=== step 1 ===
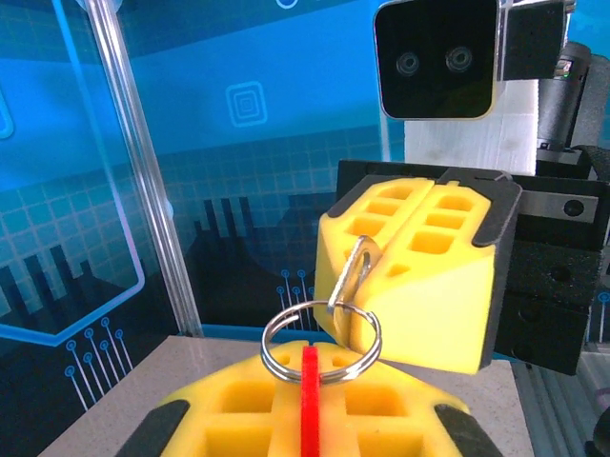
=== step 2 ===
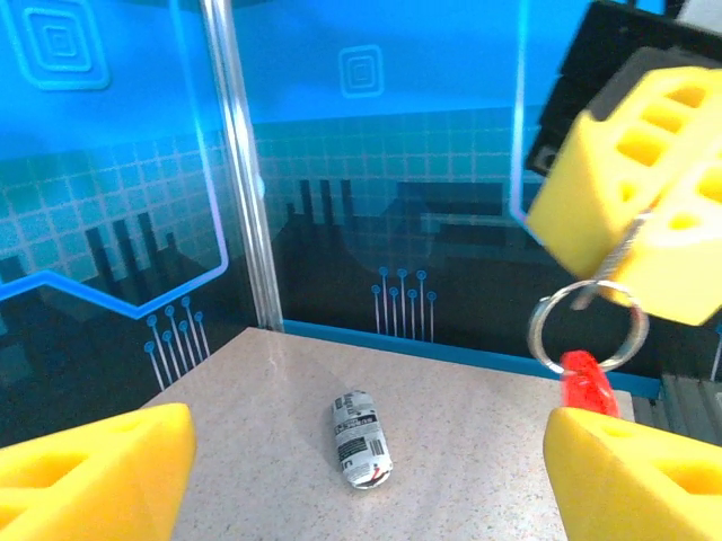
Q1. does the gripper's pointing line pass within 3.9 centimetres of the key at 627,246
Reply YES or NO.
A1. NO.

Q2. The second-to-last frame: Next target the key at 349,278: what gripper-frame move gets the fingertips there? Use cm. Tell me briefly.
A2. You'd move 0.9 centimetres to the right, 2.4 centimetres up and 0.4 centimetres forward.

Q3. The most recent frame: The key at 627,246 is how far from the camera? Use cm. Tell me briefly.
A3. Approximately 8.7 centimetres.

